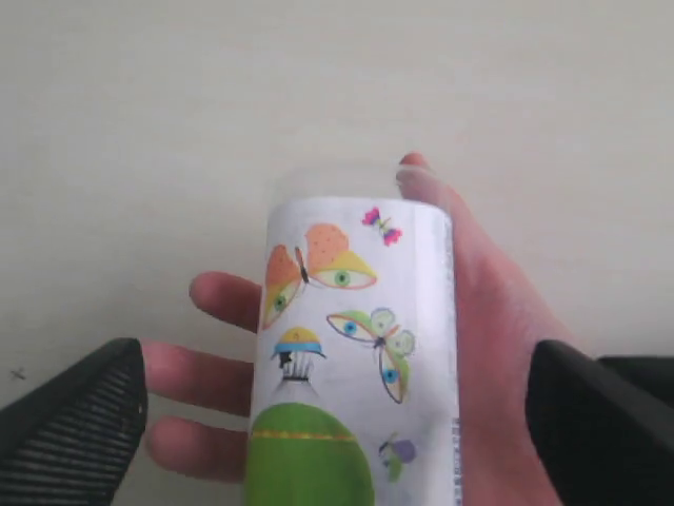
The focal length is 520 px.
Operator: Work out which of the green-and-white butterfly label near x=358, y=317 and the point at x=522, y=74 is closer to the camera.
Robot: The green-and-white butterfly label near x=358, y=317.
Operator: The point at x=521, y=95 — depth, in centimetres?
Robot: 31.7 centimetres.
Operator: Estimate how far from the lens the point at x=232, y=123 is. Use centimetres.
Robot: 32.6 centimetres.
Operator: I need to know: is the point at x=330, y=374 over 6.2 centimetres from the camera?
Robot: Yep.
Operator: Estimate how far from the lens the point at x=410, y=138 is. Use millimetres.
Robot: 313 millimetres.
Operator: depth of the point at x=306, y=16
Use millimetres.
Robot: 351 millimetres.
